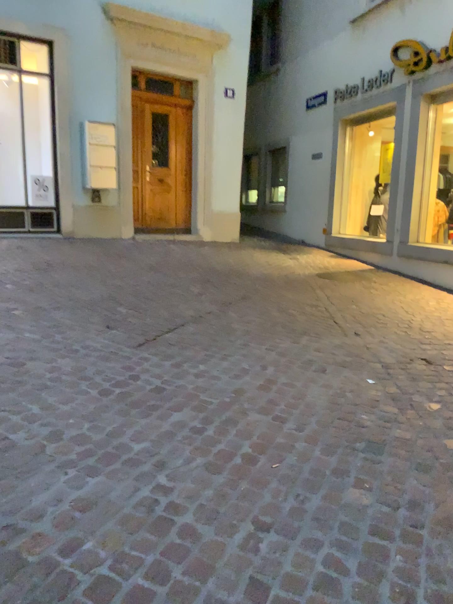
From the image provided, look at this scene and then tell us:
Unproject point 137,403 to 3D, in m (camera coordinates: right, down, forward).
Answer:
(-0.47, 0.57, 2.65)

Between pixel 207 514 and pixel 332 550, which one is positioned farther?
pixel 207 514

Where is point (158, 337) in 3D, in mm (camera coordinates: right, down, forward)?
(-496, 309, 3664)

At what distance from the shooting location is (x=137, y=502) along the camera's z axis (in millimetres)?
1876

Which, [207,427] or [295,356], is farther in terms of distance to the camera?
[295,356]

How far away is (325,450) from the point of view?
2361 millimetres

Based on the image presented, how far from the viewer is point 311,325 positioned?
169 inches

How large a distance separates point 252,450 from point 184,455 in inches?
12.8

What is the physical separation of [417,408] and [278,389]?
81 centimetres

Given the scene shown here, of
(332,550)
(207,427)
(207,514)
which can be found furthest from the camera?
(207,427)

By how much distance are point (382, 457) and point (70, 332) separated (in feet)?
7.43

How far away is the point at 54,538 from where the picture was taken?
65.6 inches

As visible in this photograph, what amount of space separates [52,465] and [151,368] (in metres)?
1.12

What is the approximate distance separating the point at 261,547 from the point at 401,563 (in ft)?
1.56

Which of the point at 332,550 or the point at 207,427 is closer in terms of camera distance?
the point at 332,550

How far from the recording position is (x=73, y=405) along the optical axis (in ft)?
8.36

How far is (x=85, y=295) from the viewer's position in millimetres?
4488

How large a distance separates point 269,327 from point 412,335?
1.22 metres

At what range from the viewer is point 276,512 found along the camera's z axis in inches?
74.9

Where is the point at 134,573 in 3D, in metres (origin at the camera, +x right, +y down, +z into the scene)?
(-0.29, 0.87, 1.57)

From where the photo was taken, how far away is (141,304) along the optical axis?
441 cm

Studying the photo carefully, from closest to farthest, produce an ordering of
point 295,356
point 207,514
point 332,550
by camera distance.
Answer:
point 332,550, point 207,514, point 295,356

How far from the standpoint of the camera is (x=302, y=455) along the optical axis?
2.31 m
